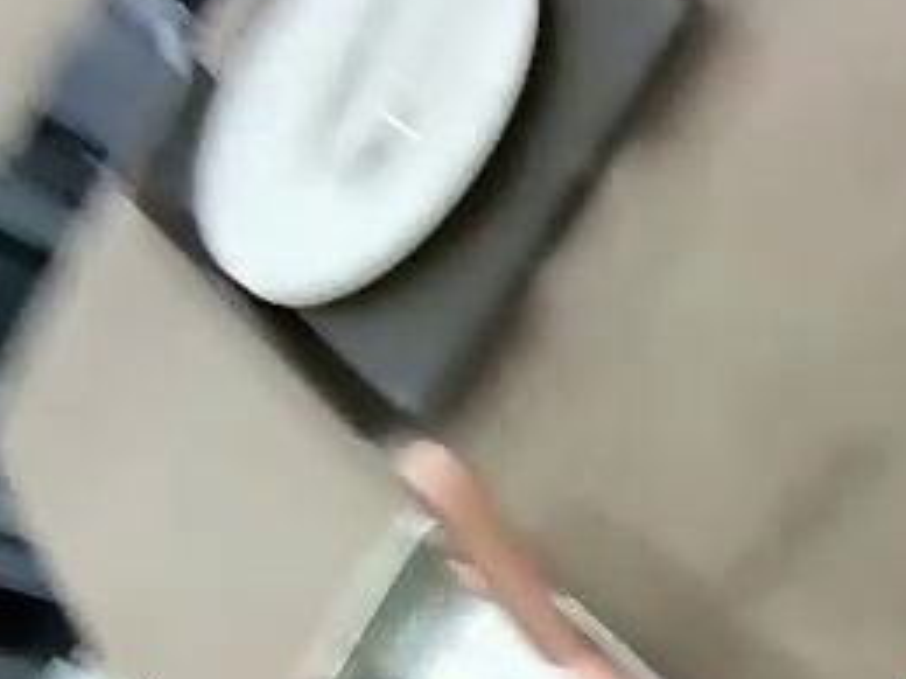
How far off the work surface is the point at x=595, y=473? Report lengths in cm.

About 0 cm

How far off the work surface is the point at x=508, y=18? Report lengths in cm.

About 3 cm

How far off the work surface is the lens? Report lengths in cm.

About 41 cm

